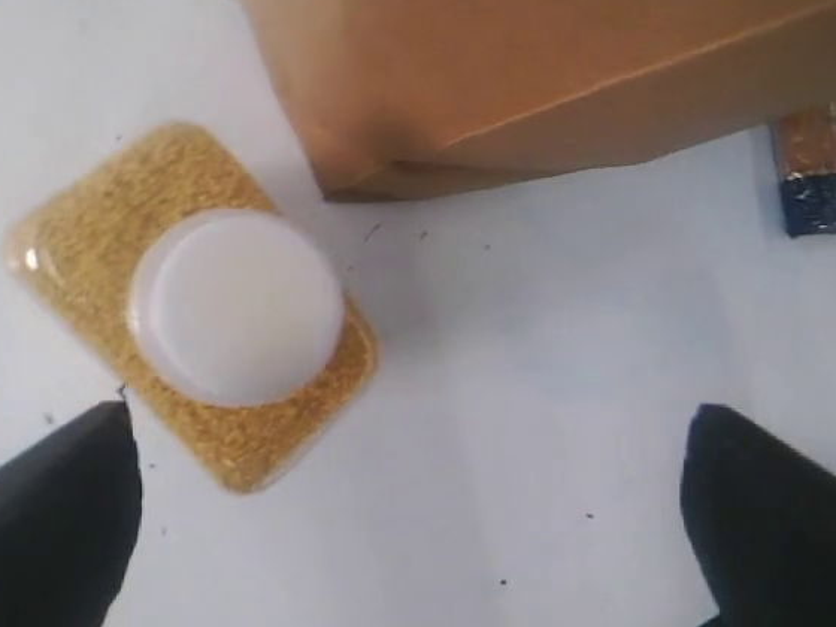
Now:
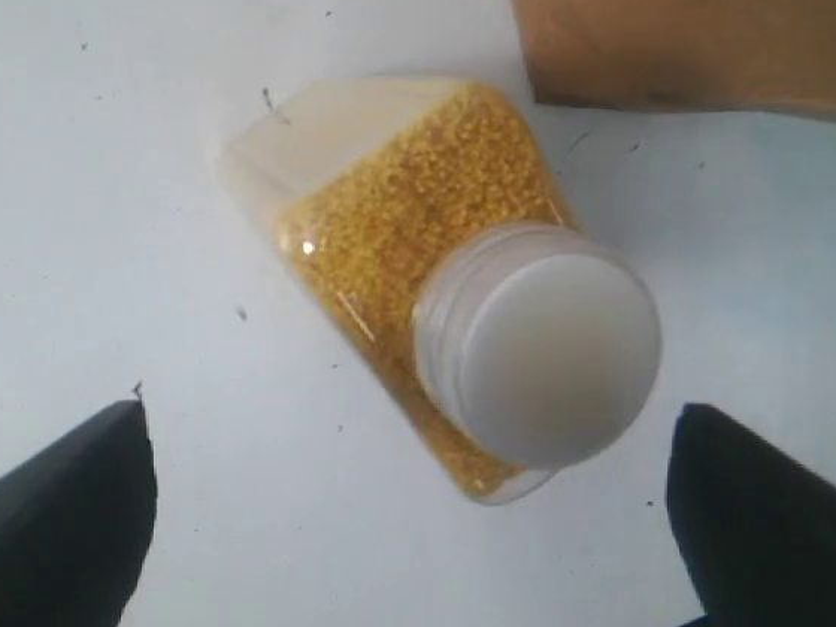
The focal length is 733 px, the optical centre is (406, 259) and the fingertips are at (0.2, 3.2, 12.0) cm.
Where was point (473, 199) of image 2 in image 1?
[185, 207]
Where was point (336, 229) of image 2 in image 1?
[60, 240]
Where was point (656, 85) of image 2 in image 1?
[391, 150]
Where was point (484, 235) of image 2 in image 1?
[183, 220]
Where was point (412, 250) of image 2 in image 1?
[134, 252]
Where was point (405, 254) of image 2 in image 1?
[127, 257]
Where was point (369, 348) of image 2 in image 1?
[105, 348]
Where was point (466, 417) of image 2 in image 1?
[175, 363]
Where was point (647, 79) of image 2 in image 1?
[383, 146]
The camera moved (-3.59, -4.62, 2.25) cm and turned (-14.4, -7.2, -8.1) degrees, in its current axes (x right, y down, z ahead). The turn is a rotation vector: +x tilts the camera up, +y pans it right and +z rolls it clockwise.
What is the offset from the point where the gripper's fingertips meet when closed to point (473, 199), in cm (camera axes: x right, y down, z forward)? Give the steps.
In image 1: (185, 207)
Lens distortion: small
Corrected for the turn = (185, 207) rotated by (14.4, 7.2, 8.1) degrees = (296, -7)
Parallax in y = -7 - 199 = -206 px
Pixels from centre = -7 - 259 = -266 px
Depth = (focal length * move down - pixels from centre * move ahead) / parallax = (733 * (-4.62) - (-266) * 2.25) / (-206) = (-3386.46 - (-598.5)) / (-206) = -2787.96 / (-206) = 13.5 cm
Right of the camera = (x - centre x) * depth / focal length = (473 - 406) * 13.5 / 733 = 1.2 cm
Down from the camera = (y - centre y) * depth / focal length = (199 - 259) * 13.5 / 733 = -1.1 cm
Offset = (right, down, depth) - fingertips = (1.2, -1.1, 13.5) - (0.2, 3.2, 12.0) = (1.0, -4.3, 1.5) cm
Between the fingers? no
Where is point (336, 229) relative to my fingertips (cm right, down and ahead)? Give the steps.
In image 1: (60, 240)
Lens distortion: small
Corrected for the turn = (60, 240) rotated by (14.4, 7.2, 8.1) degrees = (173, 14)
Parallax in y = 14 - 229 = -215 px
Pixels from centre = 14 - 259 = -245 px
Depth = (focal length * move down - pixels from centre * move ahead) / parallax = (733 * (-4.62) - (-245) * 2.25) / (-215) = (-3386.46 - (-551.25)) / (-215) = -2835.21 / (-215) = 13.2 cm
Right of the camera = (x - centre x) * depth / focal length = (336 - 406) * 13.2 / 733 = -1.3 cm
Down from the camera = (y - centre y) * depth / focal length = (229 - 259) * 13.2 / 733 = -0.5 cm
Offset = (right, down, depth) - fingertips = (-1.3, -0.5, 13.2) - (0.2, 3.2, 12.0) = (-1.5, -3.7, 1.2) cm
Between the fingers? no
